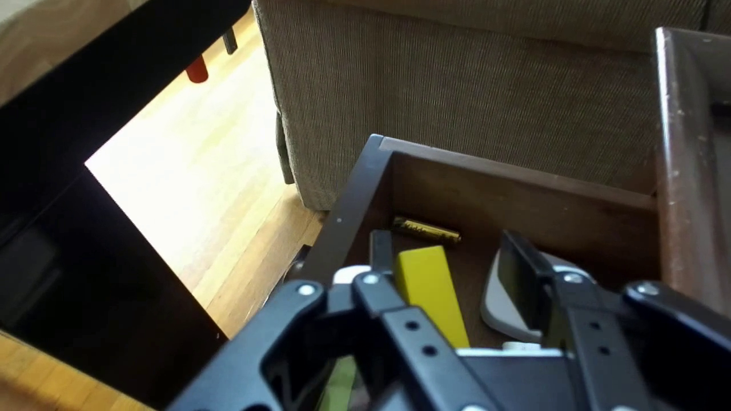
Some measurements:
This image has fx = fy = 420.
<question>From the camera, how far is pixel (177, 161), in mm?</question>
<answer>1132 mm.</answer>
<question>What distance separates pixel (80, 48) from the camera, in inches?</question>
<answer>9.0 in.</answer>
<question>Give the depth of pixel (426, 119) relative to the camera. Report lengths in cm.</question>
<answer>66.8 cm.</answer>
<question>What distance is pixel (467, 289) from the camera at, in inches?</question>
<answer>10.9 in.</answer>
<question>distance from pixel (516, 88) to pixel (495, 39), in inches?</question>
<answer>3.1 in.</answer>
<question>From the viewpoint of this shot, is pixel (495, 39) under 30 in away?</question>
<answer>Yes.</answer>
